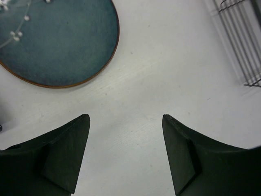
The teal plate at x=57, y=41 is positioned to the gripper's left.
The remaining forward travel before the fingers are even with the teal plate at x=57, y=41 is 0.175 meters.
